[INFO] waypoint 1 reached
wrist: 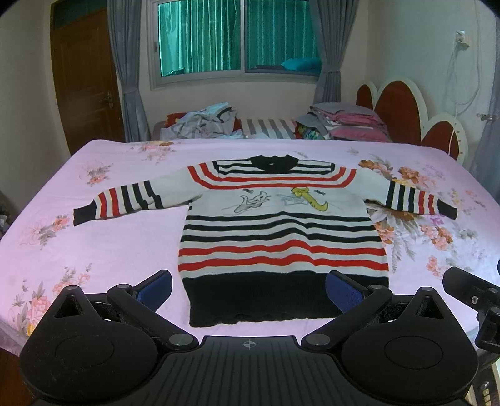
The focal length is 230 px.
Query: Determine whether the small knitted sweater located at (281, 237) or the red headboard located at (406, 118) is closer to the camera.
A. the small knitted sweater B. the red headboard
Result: A
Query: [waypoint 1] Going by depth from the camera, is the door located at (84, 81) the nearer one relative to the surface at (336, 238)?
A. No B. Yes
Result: A
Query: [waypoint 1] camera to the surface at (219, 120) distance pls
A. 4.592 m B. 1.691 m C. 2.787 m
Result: B
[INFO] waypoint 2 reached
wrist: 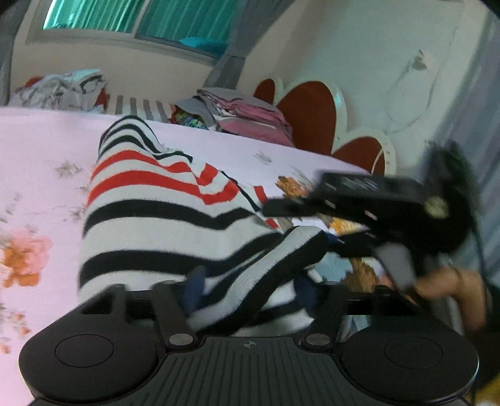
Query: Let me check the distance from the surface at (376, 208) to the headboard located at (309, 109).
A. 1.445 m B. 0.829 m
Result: A
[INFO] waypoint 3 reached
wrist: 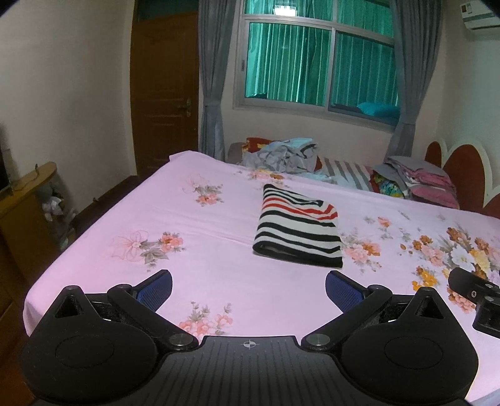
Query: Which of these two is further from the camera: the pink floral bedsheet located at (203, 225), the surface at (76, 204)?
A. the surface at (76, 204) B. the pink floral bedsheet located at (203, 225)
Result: A
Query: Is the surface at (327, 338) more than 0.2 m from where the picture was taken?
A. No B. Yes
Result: A
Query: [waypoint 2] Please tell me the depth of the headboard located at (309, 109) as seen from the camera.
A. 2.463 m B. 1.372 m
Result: B
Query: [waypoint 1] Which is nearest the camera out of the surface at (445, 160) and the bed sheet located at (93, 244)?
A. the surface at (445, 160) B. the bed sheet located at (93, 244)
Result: B
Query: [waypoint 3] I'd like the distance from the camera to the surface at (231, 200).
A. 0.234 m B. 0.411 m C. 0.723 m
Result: C
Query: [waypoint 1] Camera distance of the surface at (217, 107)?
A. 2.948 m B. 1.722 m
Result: B
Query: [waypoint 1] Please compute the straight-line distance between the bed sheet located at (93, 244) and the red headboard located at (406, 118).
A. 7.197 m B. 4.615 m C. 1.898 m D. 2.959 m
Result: C
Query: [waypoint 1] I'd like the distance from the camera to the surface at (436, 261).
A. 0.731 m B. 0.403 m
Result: B
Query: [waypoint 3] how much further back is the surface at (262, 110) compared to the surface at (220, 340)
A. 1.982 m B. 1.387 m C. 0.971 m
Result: A
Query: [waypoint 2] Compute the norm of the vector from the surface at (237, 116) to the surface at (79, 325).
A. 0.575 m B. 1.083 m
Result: B
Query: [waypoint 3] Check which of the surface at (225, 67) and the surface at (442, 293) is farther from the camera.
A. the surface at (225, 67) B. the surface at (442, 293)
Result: A
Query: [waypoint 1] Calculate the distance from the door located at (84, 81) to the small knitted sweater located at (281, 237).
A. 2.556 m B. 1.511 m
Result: A
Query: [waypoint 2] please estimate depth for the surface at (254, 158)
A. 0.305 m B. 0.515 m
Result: B
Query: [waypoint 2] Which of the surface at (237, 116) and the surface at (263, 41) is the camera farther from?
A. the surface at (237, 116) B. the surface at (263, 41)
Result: B
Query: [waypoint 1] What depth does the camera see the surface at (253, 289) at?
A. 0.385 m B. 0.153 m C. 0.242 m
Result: A
